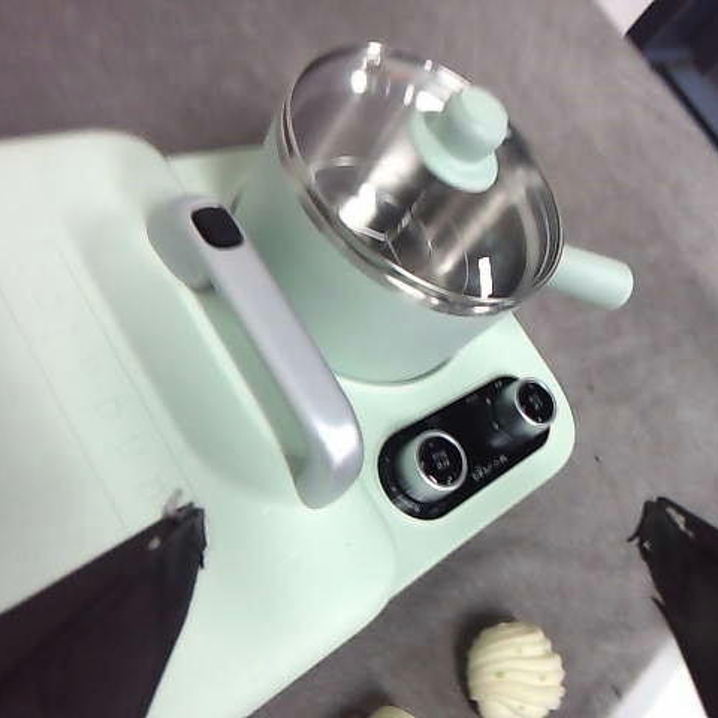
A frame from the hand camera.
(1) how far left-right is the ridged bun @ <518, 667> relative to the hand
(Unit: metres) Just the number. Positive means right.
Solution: 0.049
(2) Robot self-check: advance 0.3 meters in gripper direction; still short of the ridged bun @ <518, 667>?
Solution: no
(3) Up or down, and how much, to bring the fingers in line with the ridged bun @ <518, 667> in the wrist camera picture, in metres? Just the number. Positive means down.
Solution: 0.212
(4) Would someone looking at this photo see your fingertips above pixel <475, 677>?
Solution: yes
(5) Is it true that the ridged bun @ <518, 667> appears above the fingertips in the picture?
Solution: no
